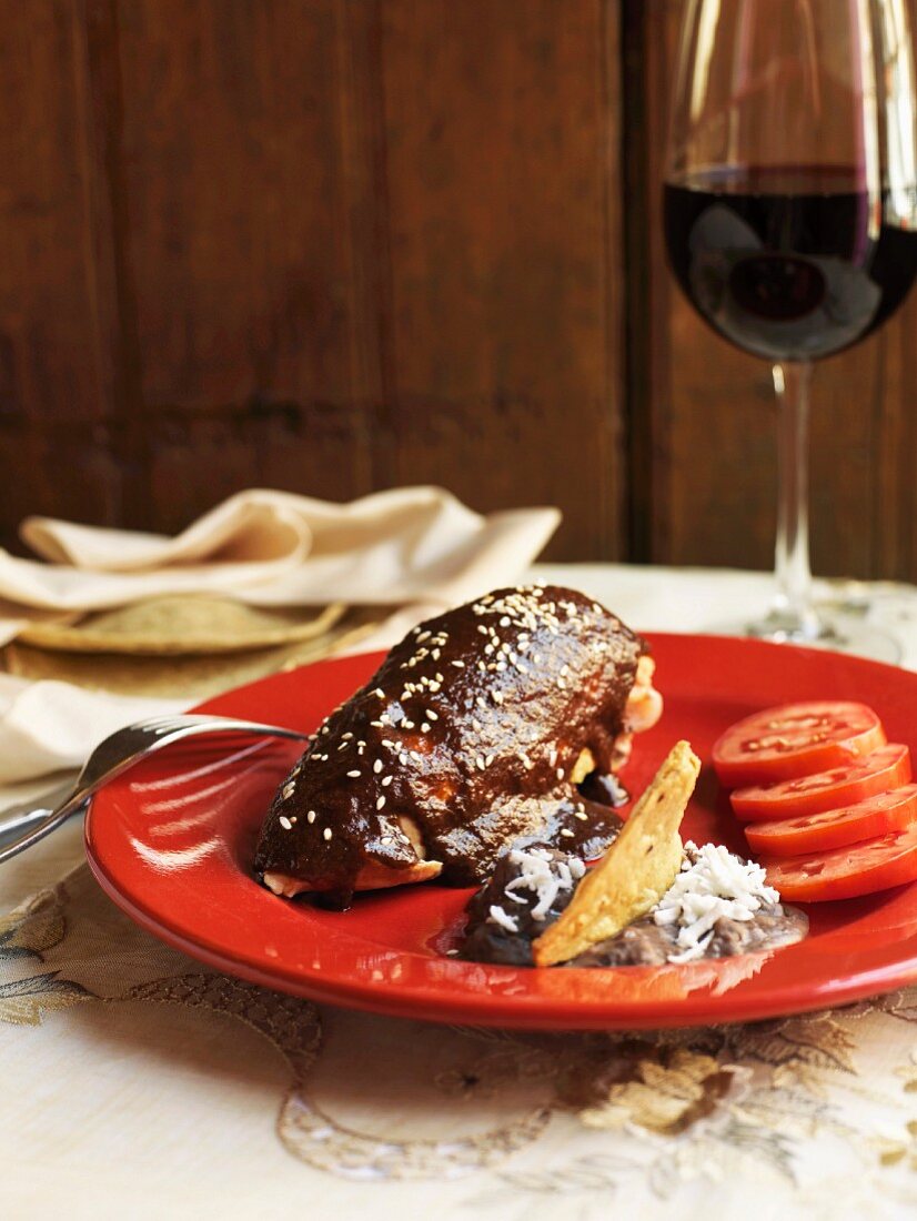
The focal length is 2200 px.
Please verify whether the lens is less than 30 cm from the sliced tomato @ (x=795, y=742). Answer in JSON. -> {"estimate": false}
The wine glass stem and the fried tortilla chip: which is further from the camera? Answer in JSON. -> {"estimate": "wine glass stem"}
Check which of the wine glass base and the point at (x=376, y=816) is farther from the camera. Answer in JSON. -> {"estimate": "wine glass base"}
